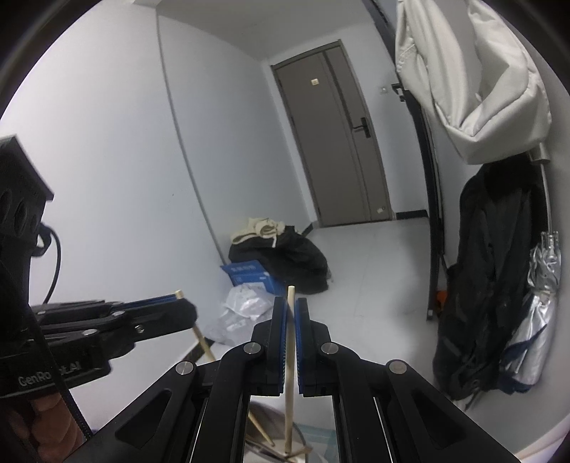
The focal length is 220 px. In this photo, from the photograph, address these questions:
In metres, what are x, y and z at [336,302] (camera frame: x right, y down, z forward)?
(0.258, 0.316, 1.227)

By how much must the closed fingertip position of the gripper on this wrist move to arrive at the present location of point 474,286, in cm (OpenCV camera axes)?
(23.1, 1.3, 7.4)

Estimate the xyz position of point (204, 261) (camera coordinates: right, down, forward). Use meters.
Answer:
(-0.498, 0.081, 1.189)

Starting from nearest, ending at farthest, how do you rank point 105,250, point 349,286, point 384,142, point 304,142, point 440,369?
1. point 440,369
2. point 105,250
3. point 349,286
4. point 384,142
5. point 304,142

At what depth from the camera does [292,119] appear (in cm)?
210.4

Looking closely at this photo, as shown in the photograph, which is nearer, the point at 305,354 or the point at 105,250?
the point at 305,354

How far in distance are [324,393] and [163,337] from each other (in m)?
1.124

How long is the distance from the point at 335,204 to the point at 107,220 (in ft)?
7.004

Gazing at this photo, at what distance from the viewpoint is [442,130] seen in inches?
7.14

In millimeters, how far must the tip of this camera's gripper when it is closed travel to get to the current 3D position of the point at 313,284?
1202

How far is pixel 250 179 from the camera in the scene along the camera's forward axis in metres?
1.626

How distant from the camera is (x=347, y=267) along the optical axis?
1.555 metres

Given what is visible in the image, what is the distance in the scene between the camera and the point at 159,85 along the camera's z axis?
860 millimetres

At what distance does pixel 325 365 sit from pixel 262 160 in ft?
6.212

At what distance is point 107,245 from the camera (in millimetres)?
700

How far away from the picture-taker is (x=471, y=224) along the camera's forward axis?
0.219 metres

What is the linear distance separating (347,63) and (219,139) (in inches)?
59.60

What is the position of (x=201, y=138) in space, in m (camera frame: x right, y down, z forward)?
(-0.574, -0.696, 1.196)

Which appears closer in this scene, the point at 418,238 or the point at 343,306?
the point at 343,306

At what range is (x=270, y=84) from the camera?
194.5cm

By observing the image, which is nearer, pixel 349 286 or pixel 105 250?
pixel 105 250

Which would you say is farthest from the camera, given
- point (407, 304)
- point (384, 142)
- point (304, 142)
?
point (304, 142)

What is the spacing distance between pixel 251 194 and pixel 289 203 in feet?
1.894

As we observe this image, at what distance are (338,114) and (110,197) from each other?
2.061 m

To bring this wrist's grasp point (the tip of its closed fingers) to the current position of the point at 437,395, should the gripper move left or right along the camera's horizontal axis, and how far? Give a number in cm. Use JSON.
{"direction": "right", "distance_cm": 4.6}

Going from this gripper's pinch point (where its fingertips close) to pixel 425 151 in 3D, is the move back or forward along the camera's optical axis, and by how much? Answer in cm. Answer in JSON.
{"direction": "forward", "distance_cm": 43.6}

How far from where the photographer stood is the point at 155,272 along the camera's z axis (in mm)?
912
